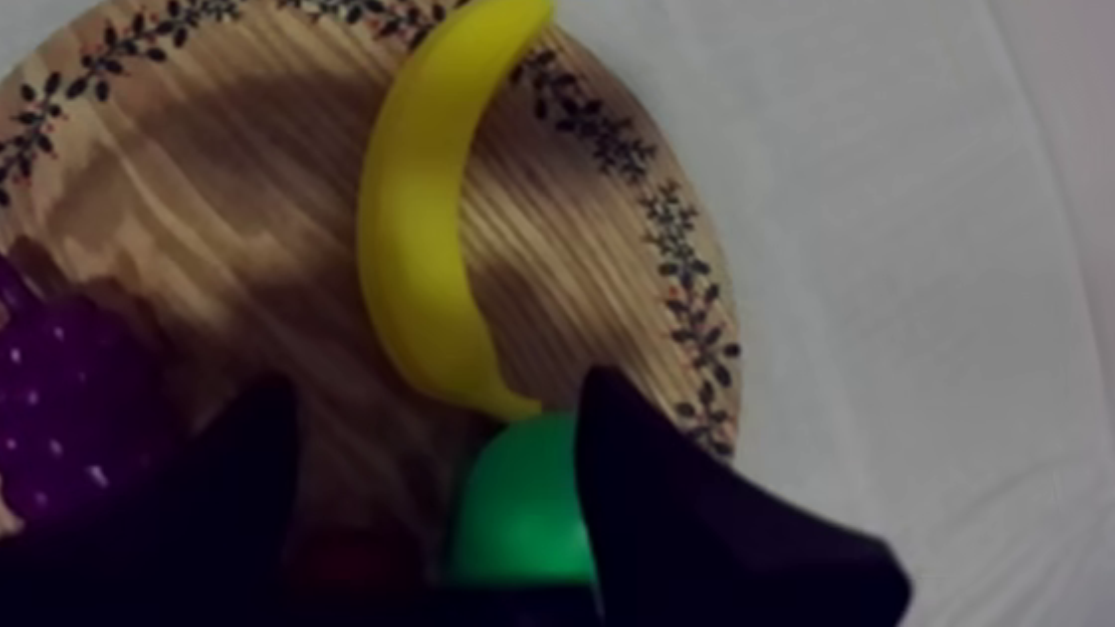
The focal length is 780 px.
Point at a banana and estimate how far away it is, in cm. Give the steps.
Pixel: (429, 323)
Edge pixels: (446, 401), (457, 11)
Apparent size = sqrt((457 - 446)**2 + (401 - 11)**2) = 390 px
True size ~ 12.3 cm
Depth = focal length * true size / apparent size = 780 * 12.3 / 390 = 24.6 cm
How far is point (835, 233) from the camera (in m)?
0.289
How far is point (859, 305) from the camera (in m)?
0.288
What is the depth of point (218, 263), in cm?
24.8
